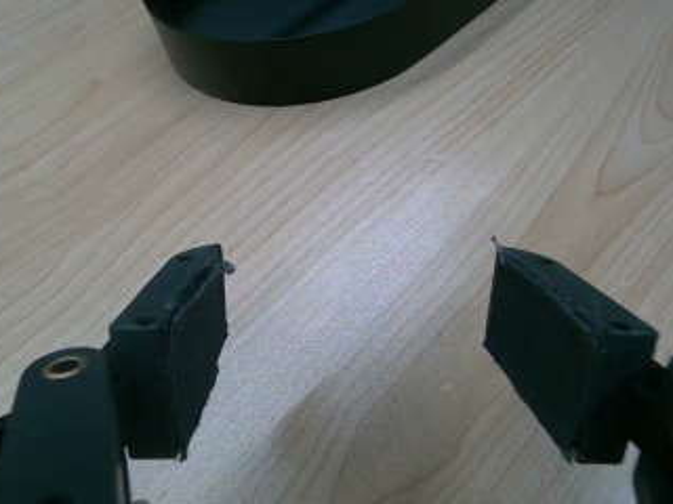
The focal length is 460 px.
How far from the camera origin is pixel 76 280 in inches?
6.10

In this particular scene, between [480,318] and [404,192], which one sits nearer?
[480,318]

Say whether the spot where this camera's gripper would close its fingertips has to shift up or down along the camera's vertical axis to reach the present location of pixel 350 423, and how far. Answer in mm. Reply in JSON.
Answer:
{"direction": "down", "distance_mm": 37}

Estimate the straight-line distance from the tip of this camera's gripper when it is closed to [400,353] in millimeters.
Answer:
30

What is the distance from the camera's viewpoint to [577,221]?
148mm

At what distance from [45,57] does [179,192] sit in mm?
150

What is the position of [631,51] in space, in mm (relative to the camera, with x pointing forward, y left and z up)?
(191, -120, 82)

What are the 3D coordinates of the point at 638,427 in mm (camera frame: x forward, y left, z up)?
(69, -45, -26)

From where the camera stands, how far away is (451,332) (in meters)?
0.131

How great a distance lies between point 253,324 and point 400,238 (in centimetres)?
5.5

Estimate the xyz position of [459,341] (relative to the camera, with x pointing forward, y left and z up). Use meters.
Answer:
(0.130, -0.034, -0.025)

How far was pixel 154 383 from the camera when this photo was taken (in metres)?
0.068

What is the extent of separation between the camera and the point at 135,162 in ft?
0.611

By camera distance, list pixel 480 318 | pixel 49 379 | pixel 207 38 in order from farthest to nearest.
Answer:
pixel 207 38, pixel 480 318, pixel 49 379

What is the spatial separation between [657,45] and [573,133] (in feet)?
0.213

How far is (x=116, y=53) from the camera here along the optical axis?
23.7 cm

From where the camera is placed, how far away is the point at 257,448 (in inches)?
4.67

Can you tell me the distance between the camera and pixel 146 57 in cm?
23.1

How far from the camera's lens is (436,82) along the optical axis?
7.63 inches

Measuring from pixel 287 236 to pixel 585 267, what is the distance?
9.3 cm

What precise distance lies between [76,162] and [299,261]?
115mm

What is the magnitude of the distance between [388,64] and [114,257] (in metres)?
0.133

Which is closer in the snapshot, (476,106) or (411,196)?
(411,196)

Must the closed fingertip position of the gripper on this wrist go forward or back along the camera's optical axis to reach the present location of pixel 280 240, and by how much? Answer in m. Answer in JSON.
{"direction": "forward", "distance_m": 0.042}

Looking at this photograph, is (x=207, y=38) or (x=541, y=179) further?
(x=207, y=38)

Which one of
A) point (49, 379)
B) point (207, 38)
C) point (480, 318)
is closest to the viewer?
point (49, 379)

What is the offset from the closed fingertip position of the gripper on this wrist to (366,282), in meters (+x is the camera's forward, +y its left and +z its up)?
(0.029, -0.006, -0.002)
